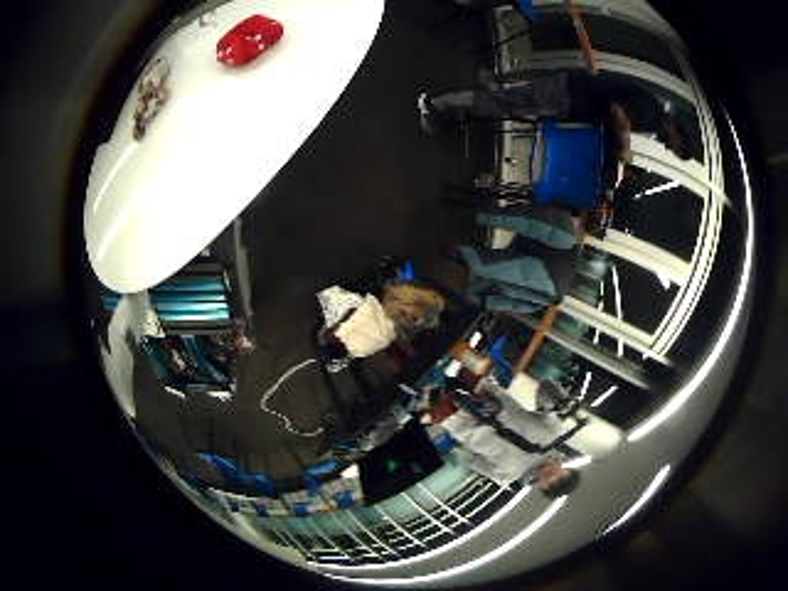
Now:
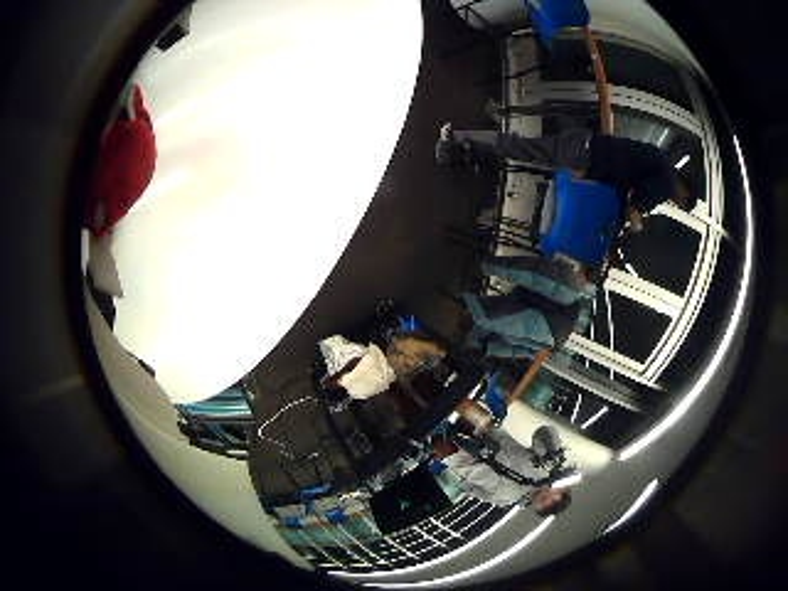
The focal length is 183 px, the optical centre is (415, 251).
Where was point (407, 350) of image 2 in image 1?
[403, 296]
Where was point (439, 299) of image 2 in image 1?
[439, 261]
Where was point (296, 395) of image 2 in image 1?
[297, 358]
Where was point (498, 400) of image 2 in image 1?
[503, 366]
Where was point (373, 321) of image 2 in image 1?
[371, 274]
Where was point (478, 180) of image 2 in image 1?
[474, 143]
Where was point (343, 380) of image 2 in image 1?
[340, 331]
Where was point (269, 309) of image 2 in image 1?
[260, 158]
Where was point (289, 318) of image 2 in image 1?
[273, 169]
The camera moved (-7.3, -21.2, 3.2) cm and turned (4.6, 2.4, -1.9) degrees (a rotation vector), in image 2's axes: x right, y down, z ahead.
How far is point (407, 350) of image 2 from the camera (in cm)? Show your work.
In image 1: (403, 296)
Lens distortion: too large to triangulate
Estimated depth ≈ 89.3 cm
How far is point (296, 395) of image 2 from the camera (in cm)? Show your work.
In image 1: (297, 358)
Lens distortion: too large to triangulate
Estimated depth ≈ 95.2 cm
